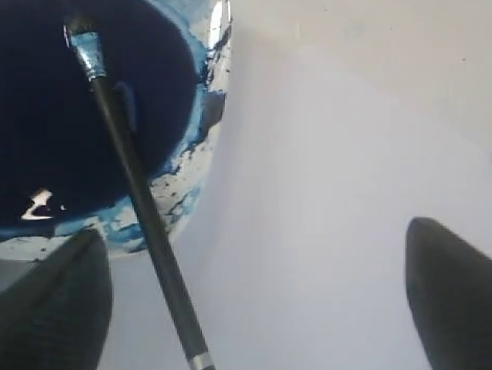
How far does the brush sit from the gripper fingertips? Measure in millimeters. Looks like 284 millimeters.
